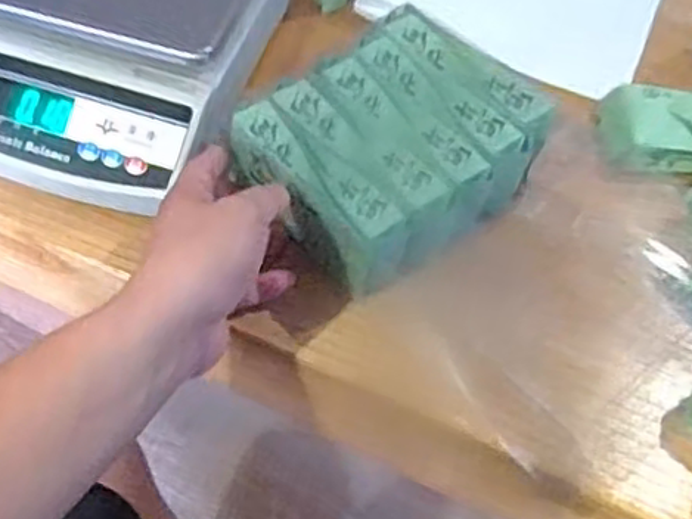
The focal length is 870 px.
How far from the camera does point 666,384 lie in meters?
0.534

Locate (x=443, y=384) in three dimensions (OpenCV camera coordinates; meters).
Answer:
(0.052, 0.072, 0.511)

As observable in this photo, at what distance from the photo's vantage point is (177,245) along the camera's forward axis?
0.419m

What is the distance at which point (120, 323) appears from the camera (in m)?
0.384

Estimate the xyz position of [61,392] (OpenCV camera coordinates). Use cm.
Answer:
(-12.6, 5.9, 36.5)

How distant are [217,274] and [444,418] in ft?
0.568

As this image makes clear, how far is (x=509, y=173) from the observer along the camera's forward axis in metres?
0.556

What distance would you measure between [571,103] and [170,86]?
0.950 ft

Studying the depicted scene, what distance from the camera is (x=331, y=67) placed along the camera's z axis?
568mm

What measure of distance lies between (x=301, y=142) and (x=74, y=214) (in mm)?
153

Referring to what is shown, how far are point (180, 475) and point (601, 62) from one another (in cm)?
77.6

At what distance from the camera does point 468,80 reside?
1.907 ft

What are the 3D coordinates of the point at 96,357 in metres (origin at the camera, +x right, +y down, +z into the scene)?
(-0.113, 0.044, 0.375)

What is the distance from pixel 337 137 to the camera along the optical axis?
0.542 metres

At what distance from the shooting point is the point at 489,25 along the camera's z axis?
0.684 m

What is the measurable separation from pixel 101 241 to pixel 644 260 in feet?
1.128

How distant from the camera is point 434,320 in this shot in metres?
0.520
